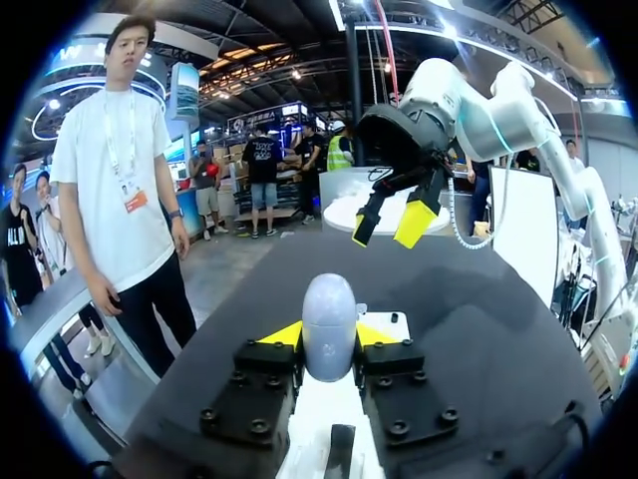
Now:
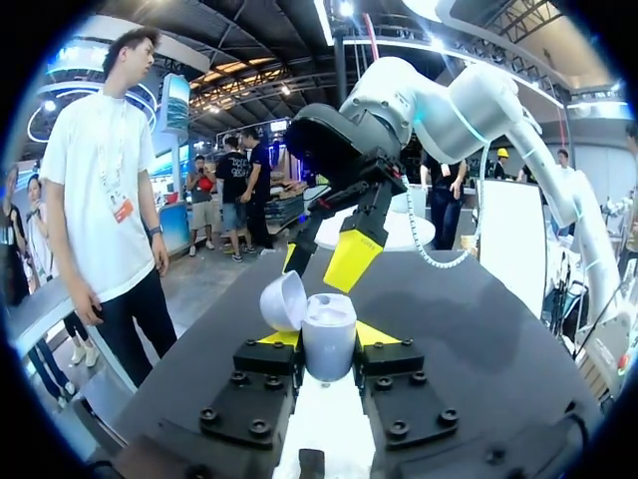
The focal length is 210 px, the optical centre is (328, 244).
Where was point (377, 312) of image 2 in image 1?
[398, 295]
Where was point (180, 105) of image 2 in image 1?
[190, 92]
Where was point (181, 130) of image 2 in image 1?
[192, 117]
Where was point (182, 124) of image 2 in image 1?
[193, 111]
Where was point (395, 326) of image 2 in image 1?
[416, 309]
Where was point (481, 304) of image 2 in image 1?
[496, 291]
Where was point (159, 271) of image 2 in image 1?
[179, 255]
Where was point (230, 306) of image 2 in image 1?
[253, 290]
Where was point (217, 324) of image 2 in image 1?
[242, 308]
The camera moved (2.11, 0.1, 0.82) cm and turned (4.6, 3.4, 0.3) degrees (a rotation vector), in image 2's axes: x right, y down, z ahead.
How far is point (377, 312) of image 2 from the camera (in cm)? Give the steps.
In image 1: (398, 295)
Lens distortion: small
Without the rotation = (398, 295) rotated by (-4.6, -3.4, -0.3) degrees = (386, 312)
Shift in x = 386 - 377 = 9 px, too small to triangulate
Estimated depth ≈ 35.3 cm
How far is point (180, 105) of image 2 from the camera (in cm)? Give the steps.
In image 1: (190, 92)
Lens distortion: too large to triangulate
Estimated depth ≈ 207.6 cm
